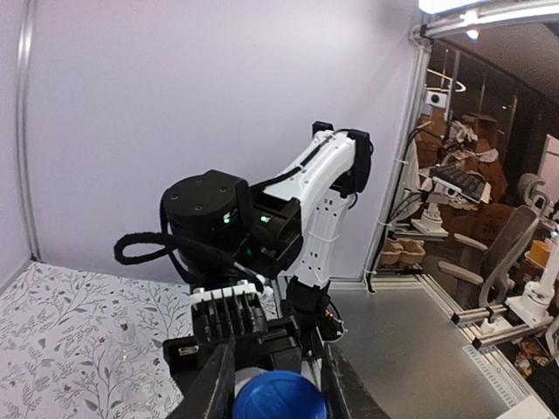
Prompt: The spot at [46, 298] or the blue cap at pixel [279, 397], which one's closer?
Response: The blue cap at pixel [279, 397] sits closer.

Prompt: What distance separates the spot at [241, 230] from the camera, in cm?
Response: Close to 24.7 cm.

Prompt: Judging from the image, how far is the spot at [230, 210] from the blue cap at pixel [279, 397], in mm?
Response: ~161 mm

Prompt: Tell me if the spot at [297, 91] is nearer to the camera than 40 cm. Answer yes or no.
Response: no

